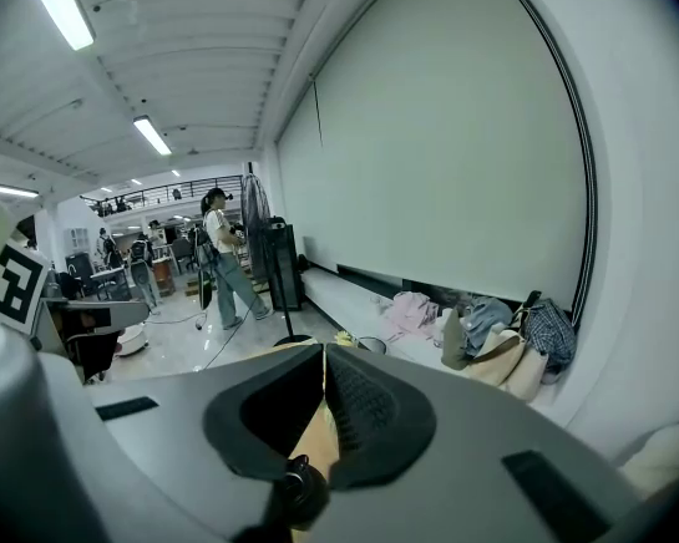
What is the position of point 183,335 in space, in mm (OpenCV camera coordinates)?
(-1728, 744, 1678)

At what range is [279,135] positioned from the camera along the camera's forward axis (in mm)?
2491

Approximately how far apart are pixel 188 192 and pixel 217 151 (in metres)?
1.688

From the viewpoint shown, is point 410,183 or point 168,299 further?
point 168,299

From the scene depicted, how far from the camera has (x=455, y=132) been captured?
2.051 ft

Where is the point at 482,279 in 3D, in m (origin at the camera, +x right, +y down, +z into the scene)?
(0.648, 0.043, 0.742)

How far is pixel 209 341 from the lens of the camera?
1.612m

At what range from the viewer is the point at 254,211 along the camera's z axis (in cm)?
115.5

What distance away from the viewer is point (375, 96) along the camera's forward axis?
2.859ft

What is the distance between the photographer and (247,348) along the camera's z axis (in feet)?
5.071

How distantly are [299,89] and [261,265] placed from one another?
6.312ft

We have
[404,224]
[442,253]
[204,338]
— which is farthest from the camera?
[204,338]

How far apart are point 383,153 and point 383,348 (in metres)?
1.176

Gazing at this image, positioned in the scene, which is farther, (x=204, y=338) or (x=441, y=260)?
(x=204, y=338)

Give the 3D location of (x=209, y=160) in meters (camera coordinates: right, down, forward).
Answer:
(-2.606, -2.236, 2.942)

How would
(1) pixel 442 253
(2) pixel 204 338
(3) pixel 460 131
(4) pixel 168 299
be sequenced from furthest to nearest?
(4) pixel 168 299 → (2) pixel 204 338 → (1) pixel 442 253 → (3) pixel 460 131

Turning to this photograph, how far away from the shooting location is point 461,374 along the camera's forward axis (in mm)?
663

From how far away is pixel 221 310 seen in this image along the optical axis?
1820mm

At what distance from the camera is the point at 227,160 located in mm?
3110

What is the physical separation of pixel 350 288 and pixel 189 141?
359.6 cm

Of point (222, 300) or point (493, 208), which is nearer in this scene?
point (493, 208)

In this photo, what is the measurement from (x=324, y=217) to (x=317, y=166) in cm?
52.3

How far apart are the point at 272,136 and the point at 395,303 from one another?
3.102 metres
